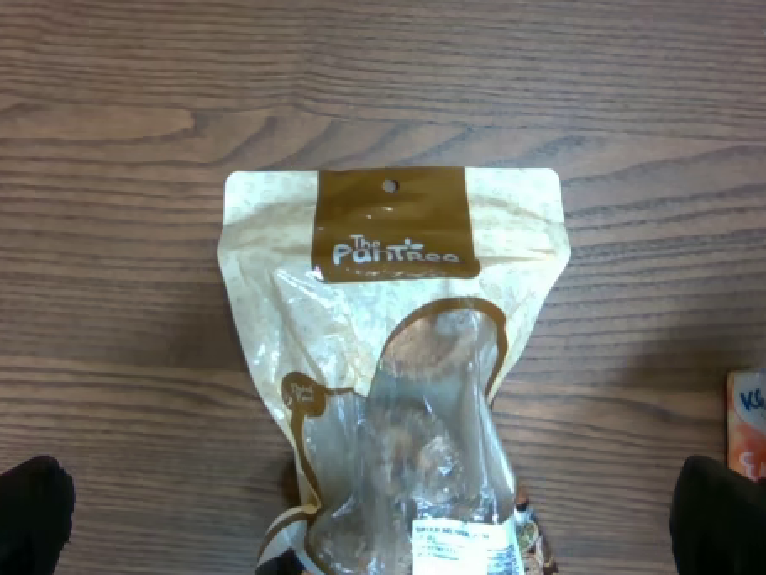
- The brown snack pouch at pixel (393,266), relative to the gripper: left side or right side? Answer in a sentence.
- From the hand's current position, the brown snack pouch at pixel (393,266) is to the right.
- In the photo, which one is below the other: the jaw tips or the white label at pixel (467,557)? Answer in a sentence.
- The white label at pixel (467,557) appears below the jaw tips in the photo.
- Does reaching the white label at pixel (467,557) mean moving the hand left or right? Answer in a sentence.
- To reach the white label at pixel (467,557), the hand has to go right.
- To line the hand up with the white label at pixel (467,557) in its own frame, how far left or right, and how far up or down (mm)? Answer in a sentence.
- The sideways and vertical offset from the gripper's axis to the white label at pixel (467,557) is 47 millimeters to the right and 128 millimeters down.
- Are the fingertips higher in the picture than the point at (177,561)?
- Yes.
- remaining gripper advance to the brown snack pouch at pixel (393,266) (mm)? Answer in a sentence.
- Along the tool axis, the brown snack pouch at pixel (393,266) sits beyond the tool tip by 138 millimeters.
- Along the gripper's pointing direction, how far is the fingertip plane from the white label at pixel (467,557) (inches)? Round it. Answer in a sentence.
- Moving straight along its axis, the tool tip reaches the level of the white label at pixel (467,557) after 3 inches.
